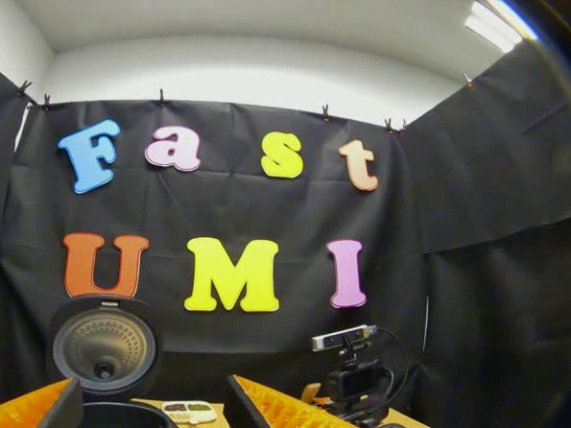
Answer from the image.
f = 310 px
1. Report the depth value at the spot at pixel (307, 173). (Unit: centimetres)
Its depth is about 126.3 cm.
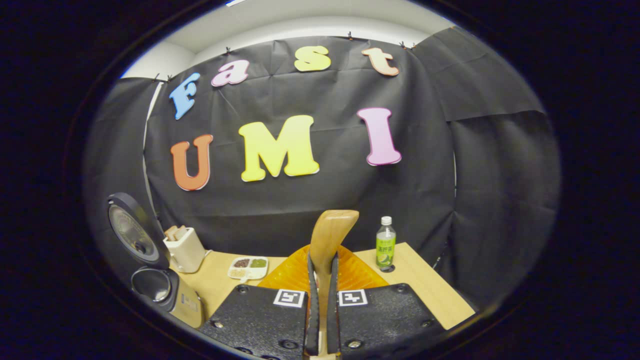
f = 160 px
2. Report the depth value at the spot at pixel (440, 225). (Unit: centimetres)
Its depth is about 71.3 cm.
